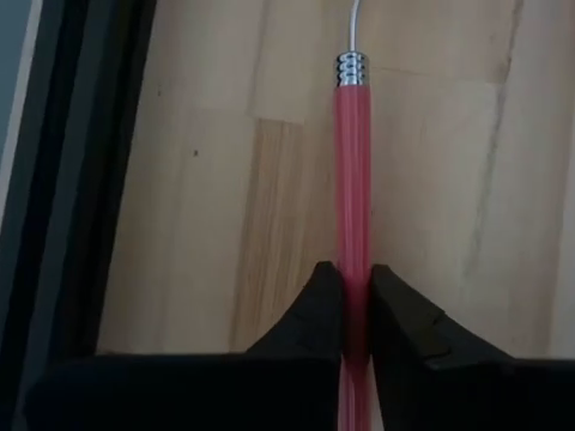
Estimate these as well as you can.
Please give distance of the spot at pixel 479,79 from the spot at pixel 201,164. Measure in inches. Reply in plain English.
Roughly 3.2 inches.
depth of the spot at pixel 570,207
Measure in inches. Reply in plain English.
I'd estimate 3.9 inches.
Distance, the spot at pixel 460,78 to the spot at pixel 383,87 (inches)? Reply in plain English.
Approximately 0.8 inches.
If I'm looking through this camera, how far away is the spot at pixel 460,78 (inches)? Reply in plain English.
4.1 inches from the camera.
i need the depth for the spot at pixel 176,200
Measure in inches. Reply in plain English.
Looks like 4.5 inches.
